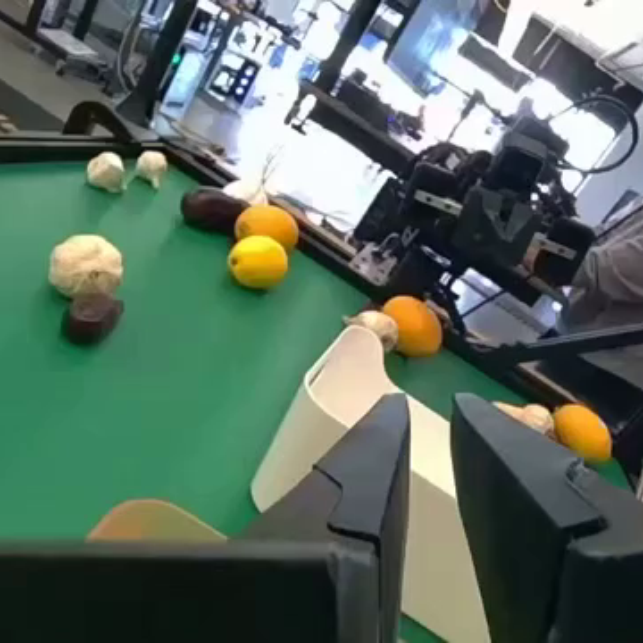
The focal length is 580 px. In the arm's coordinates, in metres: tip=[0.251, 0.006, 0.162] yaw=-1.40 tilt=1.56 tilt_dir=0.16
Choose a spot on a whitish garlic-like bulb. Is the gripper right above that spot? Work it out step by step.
Whitish garlic-like bulb: pixel (86, 261)
Spot straight below the gripper: below the picture
Error right in the picture: about -0.148 m
Error up in the picture: about 0.267 m
Picture right, in the arm's axes = (cos(yaw), sin(yaw)) = (cos(-1.40), sin(-1.40)) = (0.170, -0.985)
Picture up, in the arm's axes = (-sin(yaw), cos(yaw)) = (0.985, 0.170)
Move = error right * picture right + error up * picture up = -0.148 * (0.170, -0.985) + 0.267 * (0.985, 0.170) = (0.238, 0.191) m
New position = tip + move = (0.251, 0.006) + (0.238, 0.191) = (0.489, 0.197) m
Length of the move = sqrt(0.238^2 + 0.191^2) = 0.305 m
Lined up (within 0.02 m)? 0.305 >= 0.02, so no
